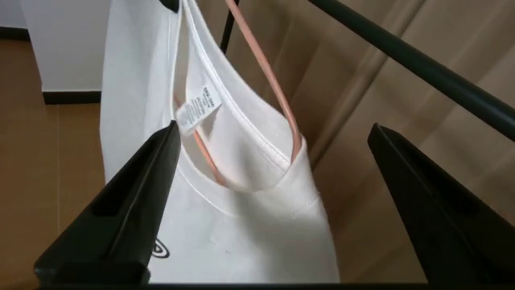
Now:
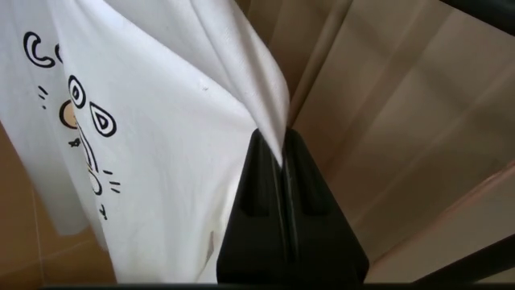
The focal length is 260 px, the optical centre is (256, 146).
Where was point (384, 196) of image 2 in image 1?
[400, 246]
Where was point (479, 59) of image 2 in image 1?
[499, 134]
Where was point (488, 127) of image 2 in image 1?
[506, 197]
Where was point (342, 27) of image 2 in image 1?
[371, 87]
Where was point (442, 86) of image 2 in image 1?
[462, 153]
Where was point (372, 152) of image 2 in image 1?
[391, 203]
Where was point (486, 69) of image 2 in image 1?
[505, 144]
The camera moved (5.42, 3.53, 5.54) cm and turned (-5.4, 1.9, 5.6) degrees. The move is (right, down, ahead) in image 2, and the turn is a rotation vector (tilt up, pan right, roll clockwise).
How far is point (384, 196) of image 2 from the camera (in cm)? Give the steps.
Same point in image 1: (400, 246)
Lens distortion: small
Without the rotation = (400, 246) rotated by (5.4, -1.9, -5.6) degrees = (393, 204)
Shift in x = 393 - 384 = 9 px, too small to triangulate
Depth ≈ 67.0 cm
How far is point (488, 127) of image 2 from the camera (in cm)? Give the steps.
Same point in image 1: (506, 197)
Lens distortion: small
Without the rotation = (506, 197) rotated by (5.4, -1.9, -5.6) degrees = (490, 148)
Shift in y = 148 - 127 = 21 px
Pixels from centre = 148 - 146 = 2 px
Depth = (focal length · move down - pixels from centre · move ahead) / shift = (260 · 3.53 - 2 · 5.54) / 21 = (917.8 - 11.08) / 21 = 906.72 / 21 = 43.2 cm
